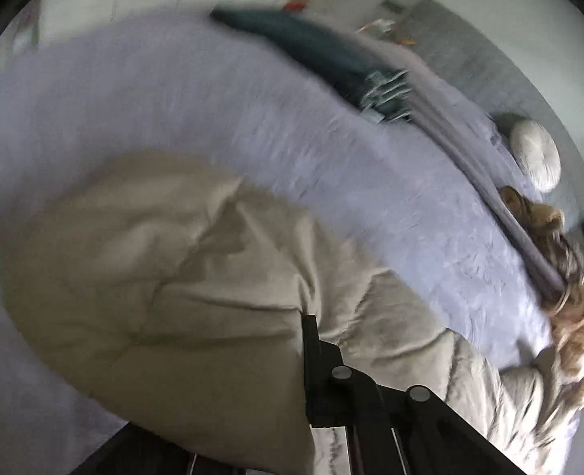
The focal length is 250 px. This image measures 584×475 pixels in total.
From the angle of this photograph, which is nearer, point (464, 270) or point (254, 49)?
point (464, 270)

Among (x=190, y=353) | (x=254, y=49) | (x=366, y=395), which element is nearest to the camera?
(x=366, y=395)

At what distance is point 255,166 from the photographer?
14.0cm

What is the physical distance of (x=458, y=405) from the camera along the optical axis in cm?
10.9

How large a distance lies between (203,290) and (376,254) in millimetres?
99

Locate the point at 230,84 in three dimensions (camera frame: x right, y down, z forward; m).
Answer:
(-0.052, -0.131, 0.178)

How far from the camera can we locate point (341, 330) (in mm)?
107

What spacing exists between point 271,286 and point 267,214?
0.038 meters

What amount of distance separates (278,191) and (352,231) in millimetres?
50

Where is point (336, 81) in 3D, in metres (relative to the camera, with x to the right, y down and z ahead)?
(0.058, -0.213, 0.287)

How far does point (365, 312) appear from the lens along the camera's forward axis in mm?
116

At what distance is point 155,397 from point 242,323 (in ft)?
0.152

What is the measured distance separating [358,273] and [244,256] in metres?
0.058

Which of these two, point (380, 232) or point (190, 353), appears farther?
point (380, 232)

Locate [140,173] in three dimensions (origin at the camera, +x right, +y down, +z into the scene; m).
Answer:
(-0.079, -0.035, 0.110)

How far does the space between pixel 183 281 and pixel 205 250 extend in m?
0.018

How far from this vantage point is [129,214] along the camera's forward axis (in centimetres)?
9.8

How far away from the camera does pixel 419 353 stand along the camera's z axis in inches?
4.53

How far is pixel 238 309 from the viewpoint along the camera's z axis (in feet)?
0.321

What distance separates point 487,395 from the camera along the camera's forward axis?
0.119m

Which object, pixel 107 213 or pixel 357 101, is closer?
pixel 107 213

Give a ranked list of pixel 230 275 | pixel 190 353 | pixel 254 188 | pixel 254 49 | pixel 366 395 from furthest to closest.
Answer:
pixel 254 49
pixel 254 188
pixel 230 275
pixel 190 353
pixel 366 395

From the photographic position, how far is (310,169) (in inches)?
6.10
